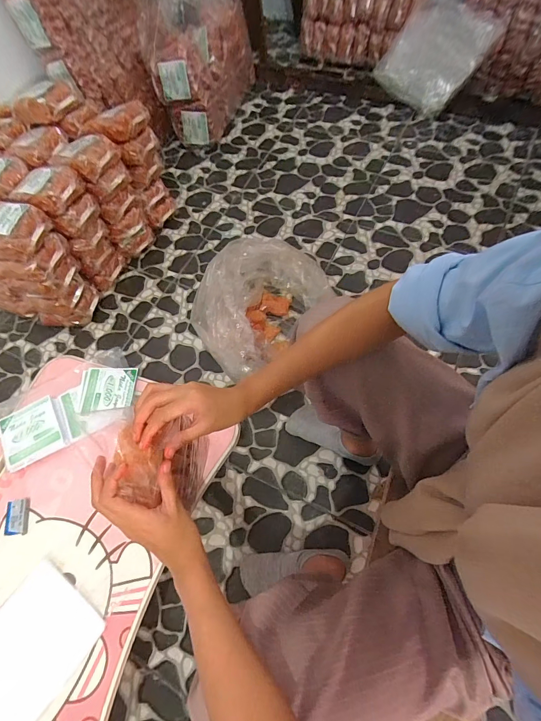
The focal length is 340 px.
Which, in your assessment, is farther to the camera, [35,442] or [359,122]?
[359,122]

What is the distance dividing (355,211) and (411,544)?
0.91 meters

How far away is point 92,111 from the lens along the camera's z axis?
0.92 meters

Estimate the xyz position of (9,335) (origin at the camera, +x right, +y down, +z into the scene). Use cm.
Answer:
(-73.9, -6.4, 94.4)

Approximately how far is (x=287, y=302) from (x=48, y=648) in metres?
0.79

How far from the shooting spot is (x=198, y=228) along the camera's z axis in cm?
109.1

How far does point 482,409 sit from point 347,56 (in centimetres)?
134.8

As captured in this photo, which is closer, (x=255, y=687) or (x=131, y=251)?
(x=255, y=687)

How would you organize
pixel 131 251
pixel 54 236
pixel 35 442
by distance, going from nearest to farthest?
pixel 35 442 → pixel 54 236 → pixel 131 251

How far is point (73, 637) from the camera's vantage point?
40.3 centimetres

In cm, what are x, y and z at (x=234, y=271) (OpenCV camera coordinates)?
(-8.6, -20.0, 81.1)

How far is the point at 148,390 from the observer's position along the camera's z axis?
0.37 metres

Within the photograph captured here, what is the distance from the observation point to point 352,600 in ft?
1.22

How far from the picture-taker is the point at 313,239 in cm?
101.8

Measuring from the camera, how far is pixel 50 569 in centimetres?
44.7

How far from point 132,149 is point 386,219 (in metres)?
0.71

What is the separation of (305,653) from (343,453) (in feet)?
1.36

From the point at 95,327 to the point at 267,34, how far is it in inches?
50.00

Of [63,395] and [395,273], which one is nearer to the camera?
[63,395]

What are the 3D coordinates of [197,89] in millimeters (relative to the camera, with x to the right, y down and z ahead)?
(-223, -807, 1106)

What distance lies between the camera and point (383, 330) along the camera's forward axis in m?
0.38

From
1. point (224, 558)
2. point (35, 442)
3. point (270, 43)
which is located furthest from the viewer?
point (270, 43)

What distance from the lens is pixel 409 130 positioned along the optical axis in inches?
43.71
